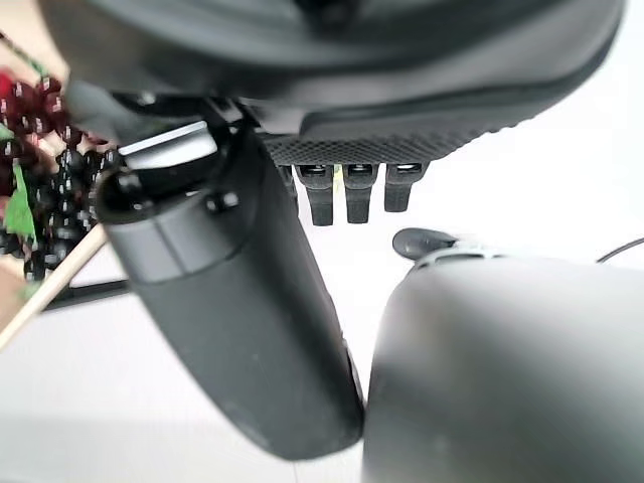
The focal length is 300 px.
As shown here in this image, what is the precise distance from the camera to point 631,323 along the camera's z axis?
0.08 metres

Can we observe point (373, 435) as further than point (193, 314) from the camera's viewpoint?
Yes

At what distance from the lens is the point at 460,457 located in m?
0.07

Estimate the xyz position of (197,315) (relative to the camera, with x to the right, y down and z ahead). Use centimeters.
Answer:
(-2.5, 1.3, 6.1)

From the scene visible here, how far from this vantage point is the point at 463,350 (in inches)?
3.17

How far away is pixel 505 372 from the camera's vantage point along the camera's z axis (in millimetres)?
74

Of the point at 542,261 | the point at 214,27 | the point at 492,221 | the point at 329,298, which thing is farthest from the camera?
the point at 492,221

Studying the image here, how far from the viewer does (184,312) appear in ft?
0.20

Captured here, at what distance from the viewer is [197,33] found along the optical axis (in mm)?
42

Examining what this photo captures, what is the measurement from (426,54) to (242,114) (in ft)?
0.11

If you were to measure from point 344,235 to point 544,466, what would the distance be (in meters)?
0.58

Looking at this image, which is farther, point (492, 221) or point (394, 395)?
point (492, 221)

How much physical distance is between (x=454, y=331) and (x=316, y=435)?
5.2 centimetres

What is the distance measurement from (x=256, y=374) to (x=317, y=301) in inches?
0.94

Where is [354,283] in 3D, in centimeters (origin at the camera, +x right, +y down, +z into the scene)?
(7.1, 6.8, 63.0)

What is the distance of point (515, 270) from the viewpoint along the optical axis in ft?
0.36

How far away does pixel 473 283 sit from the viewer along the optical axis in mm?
101

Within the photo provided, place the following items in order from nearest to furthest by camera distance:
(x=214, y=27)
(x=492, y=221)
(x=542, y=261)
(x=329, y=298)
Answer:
(x=214, y=27) → (x=329, y=298) → (x=542, y=261) → (x=492, y=221)

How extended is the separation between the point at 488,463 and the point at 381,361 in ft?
0.12

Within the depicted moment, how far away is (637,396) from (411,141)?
0.07 metres

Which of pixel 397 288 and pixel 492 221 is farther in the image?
pixel 492 221

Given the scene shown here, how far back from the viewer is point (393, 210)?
17.1cm

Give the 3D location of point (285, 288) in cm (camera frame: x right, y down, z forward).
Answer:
(-0.8, 0.8, 6.5)
